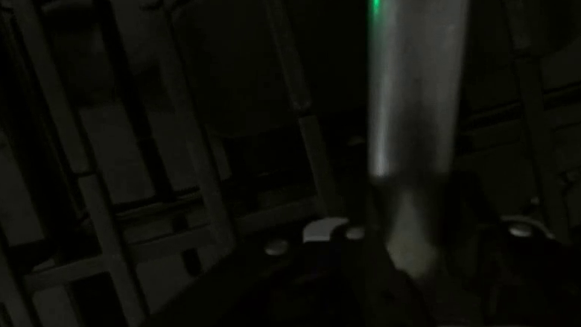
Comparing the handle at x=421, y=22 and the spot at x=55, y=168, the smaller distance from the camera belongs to the handle at x=421, y=22.
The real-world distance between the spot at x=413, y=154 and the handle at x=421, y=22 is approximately 3.6 cm.
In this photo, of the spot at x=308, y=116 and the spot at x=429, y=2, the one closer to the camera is the spot at x=429, y=2.
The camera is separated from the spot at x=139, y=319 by 25.7 cm.
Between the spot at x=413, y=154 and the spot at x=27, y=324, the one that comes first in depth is the spot at x=413, y=154.
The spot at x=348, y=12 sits 26.2 cm from the camera.
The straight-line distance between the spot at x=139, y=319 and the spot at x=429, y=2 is 19.8 cm.
